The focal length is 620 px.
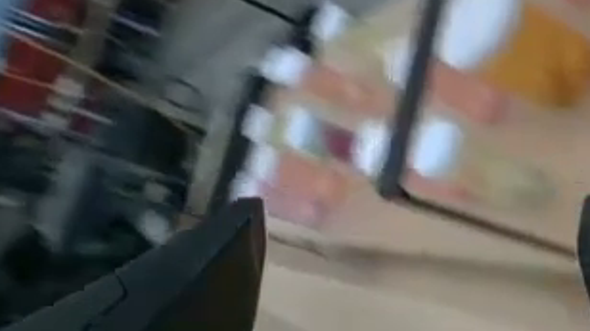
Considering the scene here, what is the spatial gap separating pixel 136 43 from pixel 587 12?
7.201 feet

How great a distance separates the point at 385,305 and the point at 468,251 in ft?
0.364

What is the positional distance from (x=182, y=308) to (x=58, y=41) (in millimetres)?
2323

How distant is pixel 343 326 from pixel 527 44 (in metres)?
0.273

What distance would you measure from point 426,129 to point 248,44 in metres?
1.741

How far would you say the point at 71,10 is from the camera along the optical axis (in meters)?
2.226

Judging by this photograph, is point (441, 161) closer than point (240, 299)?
No

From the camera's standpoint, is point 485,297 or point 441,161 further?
point 485,297

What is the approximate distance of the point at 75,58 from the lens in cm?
223.0

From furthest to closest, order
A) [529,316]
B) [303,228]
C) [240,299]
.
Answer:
[303,228] > [529,316] > [240,299]

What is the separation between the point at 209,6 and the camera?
2390 mm

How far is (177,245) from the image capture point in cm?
9.0

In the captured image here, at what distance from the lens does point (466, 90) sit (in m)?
0.290

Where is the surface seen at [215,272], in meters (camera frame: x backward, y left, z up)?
(-0.086, 0.010, -0.014)

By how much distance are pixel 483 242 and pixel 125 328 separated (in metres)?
0.274

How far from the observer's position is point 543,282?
339 mm

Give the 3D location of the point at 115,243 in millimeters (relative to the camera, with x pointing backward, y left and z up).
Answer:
(-656, 176, -76)

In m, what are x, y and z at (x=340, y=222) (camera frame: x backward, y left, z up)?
(-0.425, -0.031, -0.037)

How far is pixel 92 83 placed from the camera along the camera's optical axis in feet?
7.341

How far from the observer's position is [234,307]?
0.094 meters

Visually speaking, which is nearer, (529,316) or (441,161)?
(441,161)

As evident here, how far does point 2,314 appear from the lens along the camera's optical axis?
0.608 metres

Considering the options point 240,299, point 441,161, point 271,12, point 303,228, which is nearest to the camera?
point 240,299
